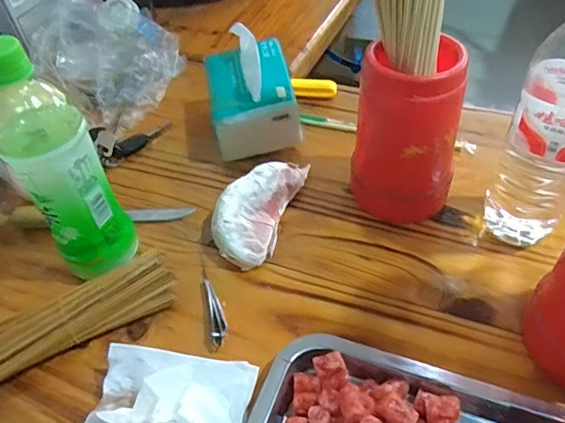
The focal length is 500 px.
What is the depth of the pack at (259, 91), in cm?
55.3
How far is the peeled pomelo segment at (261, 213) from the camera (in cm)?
47.8
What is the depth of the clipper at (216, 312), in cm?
41.2
